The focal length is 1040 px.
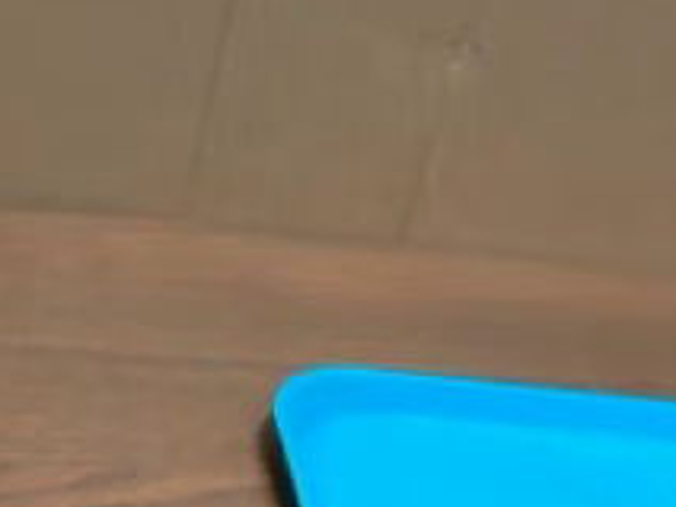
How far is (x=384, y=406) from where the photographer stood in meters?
0.484

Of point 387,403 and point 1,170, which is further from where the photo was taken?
point 1,170

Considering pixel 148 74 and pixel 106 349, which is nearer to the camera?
pixel 106 349

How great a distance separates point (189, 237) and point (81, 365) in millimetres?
173

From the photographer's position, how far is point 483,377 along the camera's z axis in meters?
0.550

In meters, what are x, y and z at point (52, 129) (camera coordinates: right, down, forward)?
(-0.167, -0.073, 0.593)

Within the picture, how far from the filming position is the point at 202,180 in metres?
0.635

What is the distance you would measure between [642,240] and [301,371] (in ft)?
1.192

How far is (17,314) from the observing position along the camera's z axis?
1.597ft

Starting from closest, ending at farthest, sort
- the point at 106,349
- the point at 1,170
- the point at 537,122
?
the point at 106,349 → the point at 1,170 → the point at 537,122

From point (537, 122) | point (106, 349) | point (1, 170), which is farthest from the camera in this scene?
point (537, 122)

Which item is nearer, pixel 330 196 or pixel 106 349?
pixel 106 349

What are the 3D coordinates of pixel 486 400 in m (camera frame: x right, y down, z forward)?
(0.067, 0.069, 0.501)

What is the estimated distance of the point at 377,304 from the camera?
600 millimetres

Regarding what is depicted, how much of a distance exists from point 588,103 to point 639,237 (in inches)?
4.37

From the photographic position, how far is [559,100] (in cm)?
68.7

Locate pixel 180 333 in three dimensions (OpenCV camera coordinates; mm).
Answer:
(-79, 39, 509)

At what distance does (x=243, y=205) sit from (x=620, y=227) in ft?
0.855

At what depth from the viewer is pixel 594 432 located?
0.519 meters

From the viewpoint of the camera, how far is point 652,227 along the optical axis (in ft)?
2.461

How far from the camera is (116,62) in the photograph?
589 mm

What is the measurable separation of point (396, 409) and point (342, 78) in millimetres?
233

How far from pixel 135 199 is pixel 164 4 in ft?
0.382
